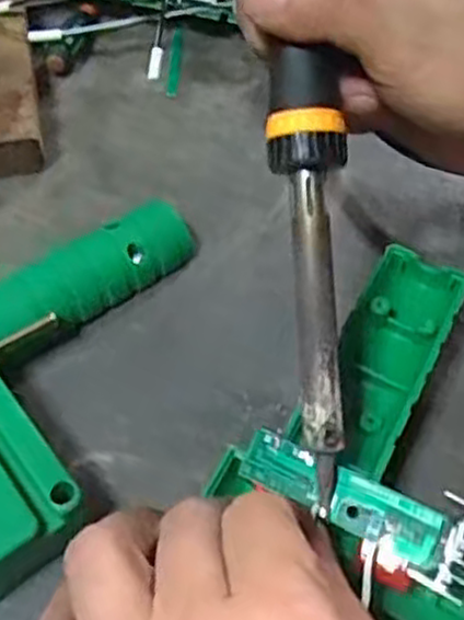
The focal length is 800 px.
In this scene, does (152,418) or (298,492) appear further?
(152,418)

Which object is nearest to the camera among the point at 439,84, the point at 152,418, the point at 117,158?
the point at 439,84

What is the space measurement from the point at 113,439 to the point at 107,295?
0.199 feet

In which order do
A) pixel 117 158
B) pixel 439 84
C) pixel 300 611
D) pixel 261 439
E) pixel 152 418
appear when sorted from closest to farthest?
pixel 300 611 → pixel 439 84 → pixel 261 439 → pixel 152 418 → pixel 117 158

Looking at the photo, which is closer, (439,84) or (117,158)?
(439,84)

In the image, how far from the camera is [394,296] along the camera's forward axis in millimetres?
314

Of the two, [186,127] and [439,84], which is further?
[186,127]

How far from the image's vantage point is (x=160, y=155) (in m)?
0.390

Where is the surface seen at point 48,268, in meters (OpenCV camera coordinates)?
(-0.074, -0.017, 0.323)

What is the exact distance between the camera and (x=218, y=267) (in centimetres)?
35.1

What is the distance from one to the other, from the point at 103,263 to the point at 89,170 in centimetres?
7.6

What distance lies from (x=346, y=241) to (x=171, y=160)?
97 millimetres

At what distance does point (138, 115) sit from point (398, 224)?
0.475ft

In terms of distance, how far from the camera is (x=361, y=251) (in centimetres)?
35.2

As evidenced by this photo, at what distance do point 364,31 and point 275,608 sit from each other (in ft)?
0.505

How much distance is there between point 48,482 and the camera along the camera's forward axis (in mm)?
265

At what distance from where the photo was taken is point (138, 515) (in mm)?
226

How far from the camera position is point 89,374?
31.8 centimetres

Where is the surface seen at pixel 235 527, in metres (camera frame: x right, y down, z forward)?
(0.001, 0.054, 0.210)

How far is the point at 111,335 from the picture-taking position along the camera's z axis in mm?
329

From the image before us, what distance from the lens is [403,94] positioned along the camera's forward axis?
0.241 m

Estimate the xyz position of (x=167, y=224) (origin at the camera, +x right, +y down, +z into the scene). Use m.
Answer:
(-0.028, -0.037, 0.344)

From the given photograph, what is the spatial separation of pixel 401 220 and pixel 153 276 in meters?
0.118
